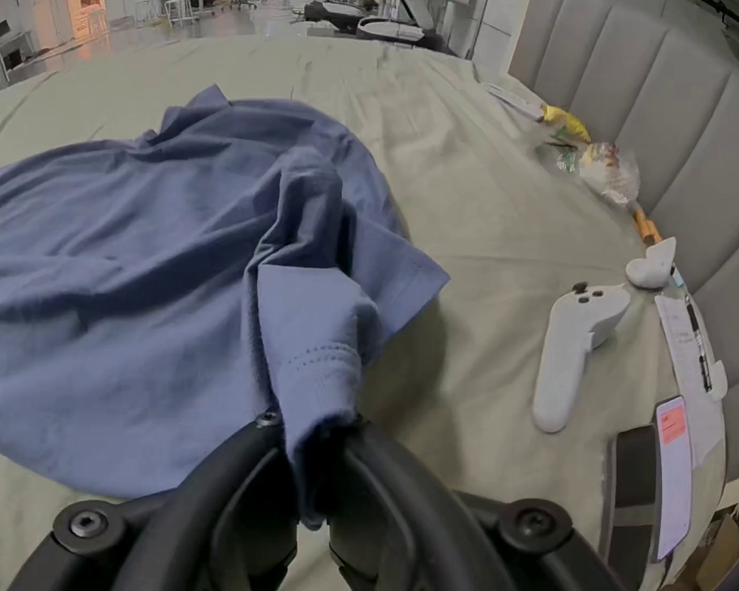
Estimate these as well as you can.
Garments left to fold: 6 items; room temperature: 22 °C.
Question: Camera-to-shirt at pixel x=108, y=272 range in cm?
Answer: 14.6 centimeters

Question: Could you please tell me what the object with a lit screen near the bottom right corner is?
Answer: A phone

Question: What distance is pixel x=172, y=479 from the camera at in cm?
Answer: 11.1 centimeters

Question: Depth reading at pixel x=128, y=110 in cm?
Answer: 26.9 centimeters

Question: Camera distance of pixel x=60, y=334 in cm?
Answer: 12.2 centimeters

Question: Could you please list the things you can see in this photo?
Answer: Blue shirt, black gripper, white controllers, phone, pen, paper, grey chair

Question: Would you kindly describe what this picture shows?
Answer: A black gripper is pinching part of a blue garment spread on a table covered with a pale greenish cloth, with various small items along the right side.

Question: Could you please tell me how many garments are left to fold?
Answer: There are 6 garments left to fold.

